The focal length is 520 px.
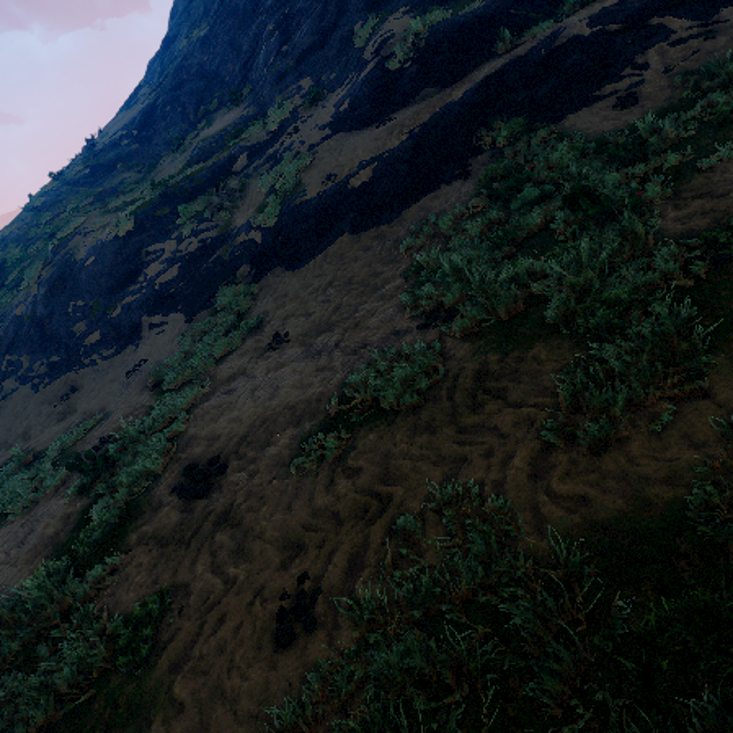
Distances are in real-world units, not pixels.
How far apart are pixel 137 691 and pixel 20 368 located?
53.2ft

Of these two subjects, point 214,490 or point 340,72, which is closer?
point 214,490

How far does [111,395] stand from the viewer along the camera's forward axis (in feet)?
40.5

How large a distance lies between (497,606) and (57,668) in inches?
150

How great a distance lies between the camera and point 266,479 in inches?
206

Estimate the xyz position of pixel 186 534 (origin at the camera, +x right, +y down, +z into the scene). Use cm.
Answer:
(-173, 160, 519)

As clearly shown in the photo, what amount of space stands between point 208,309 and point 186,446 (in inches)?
252

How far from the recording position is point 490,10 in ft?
39.4

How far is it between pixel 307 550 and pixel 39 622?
124 inches

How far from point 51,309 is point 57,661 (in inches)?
621

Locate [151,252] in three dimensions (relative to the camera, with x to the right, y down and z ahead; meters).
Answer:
(-6.66, -3.58, 16.17)

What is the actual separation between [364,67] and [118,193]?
610 inches

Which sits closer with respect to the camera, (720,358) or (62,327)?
(720,358)

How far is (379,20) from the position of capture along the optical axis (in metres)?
15.1

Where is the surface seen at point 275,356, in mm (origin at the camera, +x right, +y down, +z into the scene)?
(-1455, -180, 8407)

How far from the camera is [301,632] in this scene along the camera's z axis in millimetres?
3386

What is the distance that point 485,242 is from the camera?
23.1ft

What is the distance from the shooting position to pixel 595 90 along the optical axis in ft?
29.6

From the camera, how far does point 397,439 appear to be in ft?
14.9

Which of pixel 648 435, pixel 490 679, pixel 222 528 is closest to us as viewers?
pixel 490 679

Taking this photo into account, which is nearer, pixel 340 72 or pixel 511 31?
pixel 511 31

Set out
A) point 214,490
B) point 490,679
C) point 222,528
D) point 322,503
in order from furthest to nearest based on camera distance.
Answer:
1. point 214,490
2. point 222,528
3. point 322,503
4. point 490,679

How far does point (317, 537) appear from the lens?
13.2 feet
